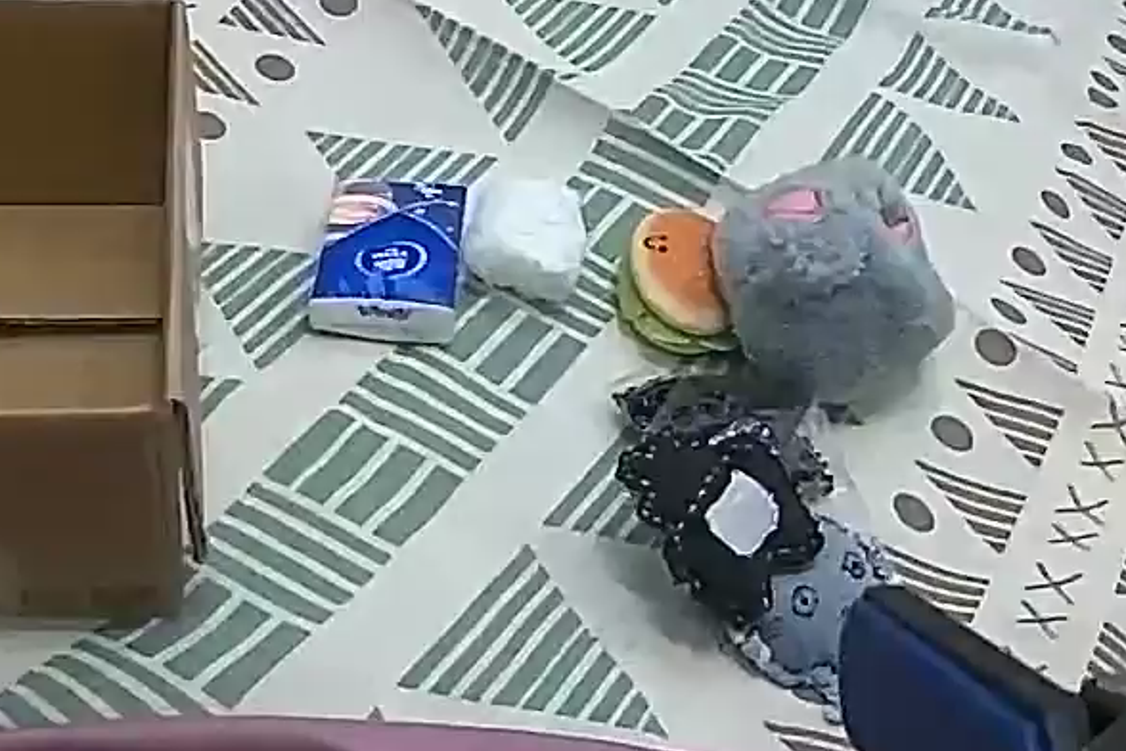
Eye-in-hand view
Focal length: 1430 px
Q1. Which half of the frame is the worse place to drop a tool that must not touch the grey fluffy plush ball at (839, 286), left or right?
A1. right

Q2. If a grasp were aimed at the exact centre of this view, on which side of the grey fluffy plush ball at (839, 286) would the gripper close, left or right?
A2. left

